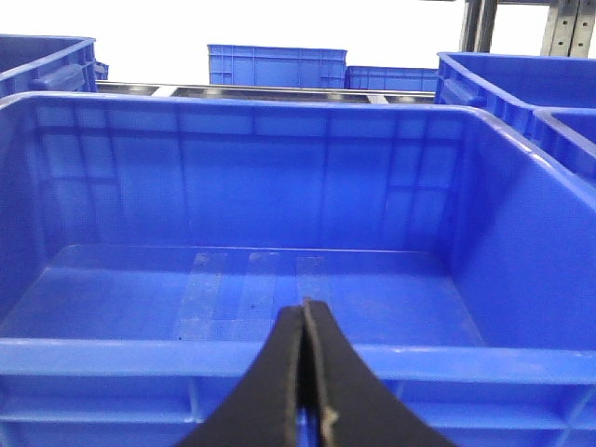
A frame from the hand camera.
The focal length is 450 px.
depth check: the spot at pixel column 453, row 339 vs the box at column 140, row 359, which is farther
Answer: the spot at pixel column 453, row 339
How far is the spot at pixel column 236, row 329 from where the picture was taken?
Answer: 36.8 centimeters
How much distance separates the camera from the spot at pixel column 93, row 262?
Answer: 43.8 centimeters
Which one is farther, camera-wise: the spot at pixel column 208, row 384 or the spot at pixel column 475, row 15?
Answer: the spot at pixel column 475, row 15
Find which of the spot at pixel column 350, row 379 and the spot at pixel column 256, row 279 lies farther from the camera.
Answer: the spot at pixel column 256, row 279
